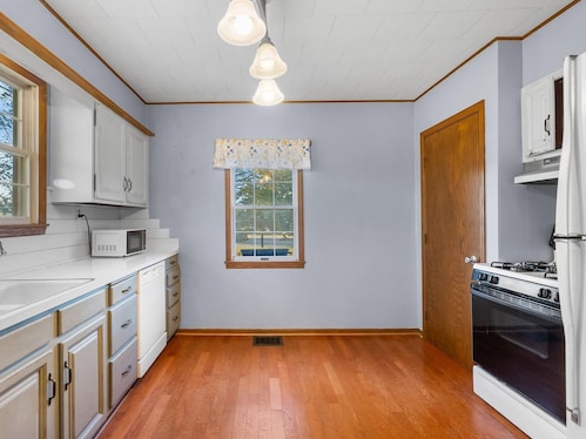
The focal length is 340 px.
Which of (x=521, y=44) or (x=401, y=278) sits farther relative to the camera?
(x=401, y=278)

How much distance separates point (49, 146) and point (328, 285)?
2896 millimetres

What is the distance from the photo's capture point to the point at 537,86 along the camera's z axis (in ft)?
7.37

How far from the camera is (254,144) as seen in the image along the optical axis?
12.0 ft

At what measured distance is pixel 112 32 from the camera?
2236 mm

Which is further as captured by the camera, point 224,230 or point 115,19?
point 224,230

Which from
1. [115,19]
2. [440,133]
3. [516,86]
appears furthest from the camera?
[440,133]

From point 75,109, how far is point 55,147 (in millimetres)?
321

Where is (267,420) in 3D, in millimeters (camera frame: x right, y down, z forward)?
(-172, 1272, 2155)

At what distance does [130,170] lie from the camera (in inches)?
122

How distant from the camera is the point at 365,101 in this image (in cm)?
379

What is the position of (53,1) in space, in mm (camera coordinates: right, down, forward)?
(-1431, -1299, 1888)

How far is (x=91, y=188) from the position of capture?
2.43 metres

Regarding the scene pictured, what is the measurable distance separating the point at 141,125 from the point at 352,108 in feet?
7.41

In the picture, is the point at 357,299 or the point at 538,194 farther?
the point at 357,299

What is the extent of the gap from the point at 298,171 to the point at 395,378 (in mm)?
2171

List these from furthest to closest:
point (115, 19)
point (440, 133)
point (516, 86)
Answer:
point (440, 133) → point (516, 86) → point (115, 19)

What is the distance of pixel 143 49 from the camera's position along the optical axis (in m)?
2.49

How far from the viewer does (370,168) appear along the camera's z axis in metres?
3.81

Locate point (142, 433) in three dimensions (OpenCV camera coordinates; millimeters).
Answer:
(-901, 1276, 1972)

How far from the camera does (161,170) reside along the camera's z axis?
365 cm

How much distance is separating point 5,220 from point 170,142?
6.36 ft

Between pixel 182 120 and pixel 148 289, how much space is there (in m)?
1.94
